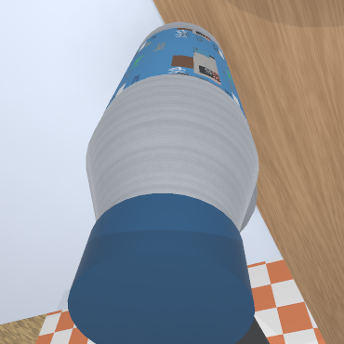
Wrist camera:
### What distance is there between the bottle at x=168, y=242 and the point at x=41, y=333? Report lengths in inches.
Best guess: 27.9 inches.

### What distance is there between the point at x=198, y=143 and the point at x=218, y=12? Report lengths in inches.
Best guess: 4.2 inches.

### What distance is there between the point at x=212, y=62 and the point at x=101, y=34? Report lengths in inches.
Best guess: 3.0 inches.

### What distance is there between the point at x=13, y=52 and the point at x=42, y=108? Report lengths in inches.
Best guess: 1.2 inches.

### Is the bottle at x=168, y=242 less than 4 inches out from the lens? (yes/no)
yes

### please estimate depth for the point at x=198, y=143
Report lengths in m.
It's 0.065 meters away.

